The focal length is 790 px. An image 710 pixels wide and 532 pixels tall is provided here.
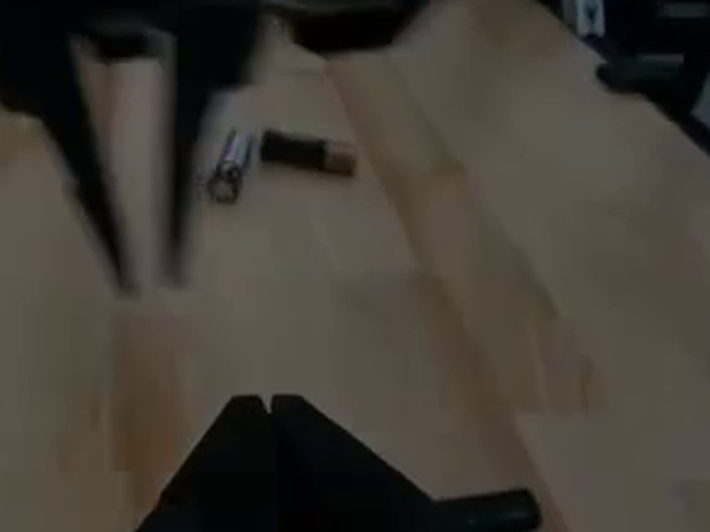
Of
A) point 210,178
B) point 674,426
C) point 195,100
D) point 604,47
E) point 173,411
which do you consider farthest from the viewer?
point 604,47

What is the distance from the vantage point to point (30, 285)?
0.986 ft

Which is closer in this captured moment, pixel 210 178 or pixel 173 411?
pixel 173 411

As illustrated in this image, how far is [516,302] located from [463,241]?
0.043 m

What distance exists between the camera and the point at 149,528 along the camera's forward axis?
0.211 feet

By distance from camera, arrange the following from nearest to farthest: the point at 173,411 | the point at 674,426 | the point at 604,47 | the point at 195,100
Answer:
the point at 195,100, the point at 173,411, the point at 674,426, the point at 604,47

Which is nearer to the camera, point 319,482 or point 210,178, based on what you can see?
point 319,482

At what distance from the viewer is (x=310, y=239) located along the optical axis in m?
0.359

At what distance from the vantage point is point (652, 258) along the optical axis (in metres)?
0.394

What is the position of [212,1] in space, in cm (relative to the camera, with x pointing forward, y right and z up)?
(21.3, -3.9, 7.2)

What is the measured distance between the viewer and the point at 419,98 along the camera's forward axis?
482mm

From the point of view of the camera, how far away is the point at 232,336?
0.301 metres

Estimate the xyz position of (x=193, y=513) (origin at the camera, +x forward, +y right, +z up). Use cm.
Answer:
(6.7, -1.4, -2.2)

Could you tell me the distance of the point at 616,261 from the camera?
0.387m

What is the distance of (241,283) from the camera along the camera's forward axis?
1.071 ft

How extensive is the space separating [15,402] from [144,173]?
0.150 metres

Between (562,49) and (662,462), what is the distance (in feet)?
1.137

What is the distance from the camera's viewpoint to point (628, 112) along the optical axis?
50.9cm

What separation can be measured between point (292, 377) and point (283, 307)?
0.125 ft

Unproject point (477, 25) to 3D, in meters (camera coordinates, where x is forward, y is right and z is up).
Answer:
(0.580, 0.082, 0.167)

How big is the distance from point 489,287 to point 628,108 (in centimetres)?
21.8

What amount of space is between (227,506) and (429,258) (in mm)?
298

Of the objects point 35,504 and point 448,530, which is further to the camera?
point 35,504
